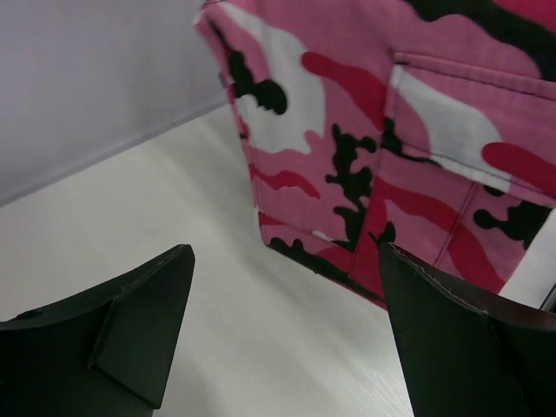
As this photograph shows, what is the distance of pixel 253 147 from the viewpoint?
13.53 inches

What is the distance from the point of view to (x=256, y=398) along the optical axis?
0.438 m

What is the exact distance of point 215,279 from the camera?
1.731 ft

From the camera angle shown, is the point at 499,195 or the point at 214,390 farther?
the point at 214,390

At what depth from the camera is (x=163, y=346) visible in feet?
0.377

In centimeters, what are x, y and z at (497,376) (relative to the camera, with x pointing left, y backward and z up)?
(-4.1, -6.5, -3.2)

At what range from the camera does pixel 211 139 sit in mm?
699

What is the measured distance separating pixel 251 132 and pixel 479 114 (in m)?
0.202

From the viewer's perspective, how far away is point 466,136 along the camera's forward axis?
0.686ft

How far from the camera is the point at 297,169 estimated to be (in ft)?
1.069

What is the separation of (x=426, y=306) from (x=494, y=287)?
0.216 m

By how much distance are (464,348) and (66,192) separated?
0.669 metres

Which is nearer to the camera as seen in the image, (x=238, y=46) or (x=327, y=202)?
(x=238, y=46)

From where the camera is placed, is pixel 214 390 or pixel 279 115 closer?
pixel 279 115

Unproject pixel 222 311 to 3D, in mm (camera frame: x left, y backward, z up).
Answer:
(88, -500, -151)

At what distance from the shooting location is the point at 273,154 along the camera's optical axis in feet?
1.092

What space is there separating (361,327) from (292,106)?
359 millimetres
